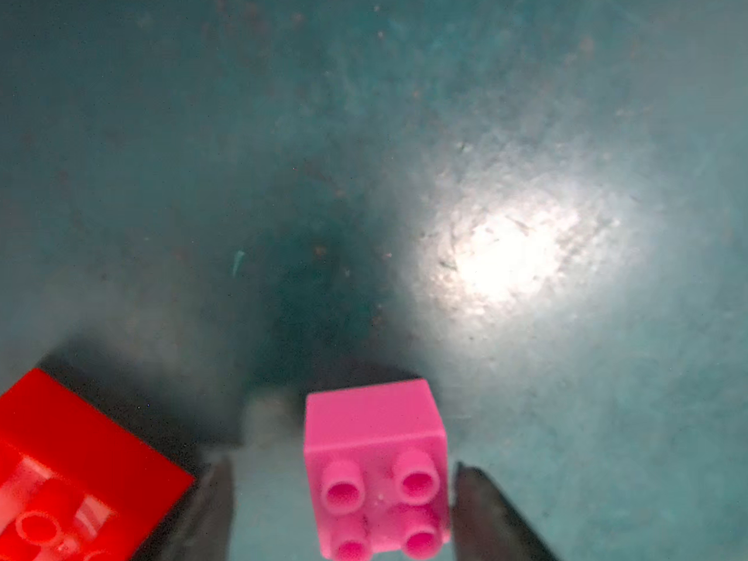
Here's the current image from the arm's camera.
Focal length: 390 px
If the box drawn around the long plastic red brick at (51, 492) is expanded until it covers the pink brick at (374, 445) too, which vertical edge of the box stays where it was, the right or left one?
A: right
B: left
B
From the middle of the image, which direction, right or left, should a sideways sweep go so that it meets the long plastic red brick at (51, 492) on its way to the border?
A: left
B: right
A
